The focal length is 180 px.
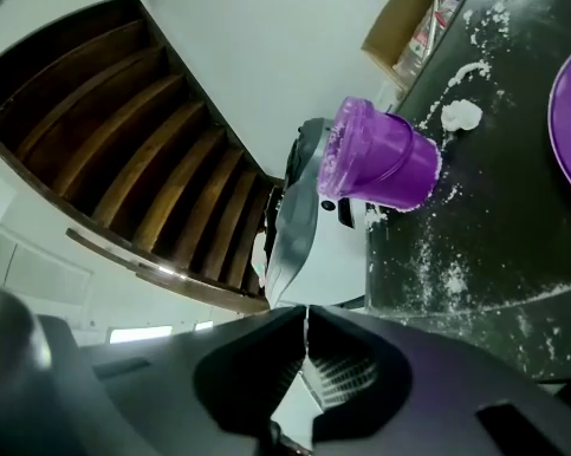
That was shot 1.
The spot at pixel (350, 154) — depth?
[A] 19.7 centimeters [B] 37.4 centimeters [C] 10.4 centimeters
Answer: A
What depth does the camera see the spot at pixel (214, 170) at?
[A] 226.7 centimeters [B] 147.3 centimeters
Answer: B
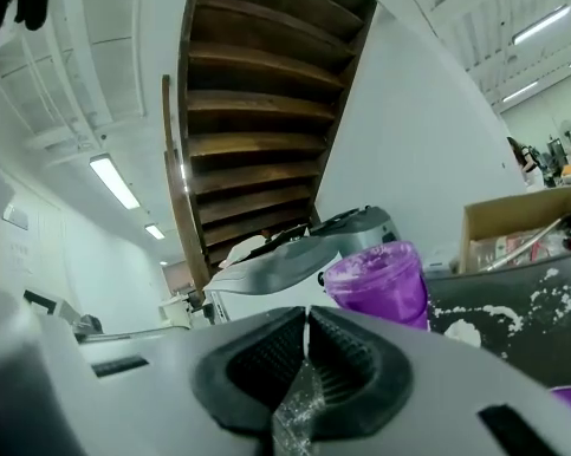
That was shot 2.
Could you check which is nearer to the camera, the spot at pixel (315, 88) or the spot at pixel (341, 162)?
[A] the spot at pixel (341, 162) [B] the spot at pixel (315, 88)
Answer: B
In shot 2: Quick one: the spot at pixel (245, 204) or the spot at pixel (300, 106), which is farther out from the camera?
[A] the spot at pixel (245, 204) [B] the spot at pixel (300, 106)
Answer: A
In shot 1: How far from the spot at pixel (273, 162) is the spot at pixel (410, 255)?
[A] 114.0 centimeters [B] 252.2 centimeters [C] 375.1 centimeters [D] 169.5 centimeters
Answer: D
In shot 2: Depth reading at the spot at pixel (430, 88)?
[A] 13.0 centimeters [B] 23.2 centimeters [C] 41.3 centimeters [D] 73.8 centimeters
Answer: D
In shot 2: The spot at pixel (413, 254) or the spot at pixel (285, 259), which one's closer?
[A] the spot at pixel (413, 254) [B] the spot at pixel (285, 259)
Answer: A
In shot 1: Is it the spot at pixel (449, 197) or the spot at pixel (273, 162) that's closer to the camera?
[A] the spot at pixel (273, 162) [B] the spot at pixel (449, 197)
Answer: B
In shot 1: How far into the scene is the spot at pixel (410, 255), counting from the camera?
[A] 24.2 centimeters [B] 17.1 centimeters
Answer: A
